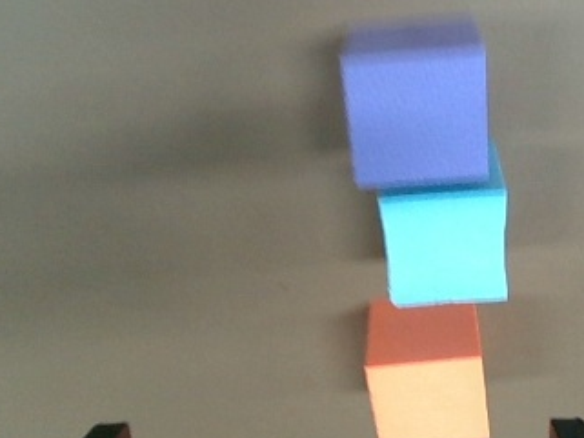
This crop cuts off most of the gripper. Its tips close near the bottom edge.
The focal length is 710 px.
1. Estimate the vertical offset, in the gripper frame, from the end-effector axis to the blue block located at (413, 73).
up 9 cm
2. How deep is the orange block located at (422, 364) relative to the fingertips, in the gripper's pointing direction?
20 cm
3. what's the side-to-side gap from the fingers to the orange block located at (422, 364)
right 3 cm
4. What's the left-right separation from the fingertips to the blue block located at (413, 73)?
right 2 cm
5. What's the distance from my viewpoint to the blue block located at (413, 73)?
30 cm
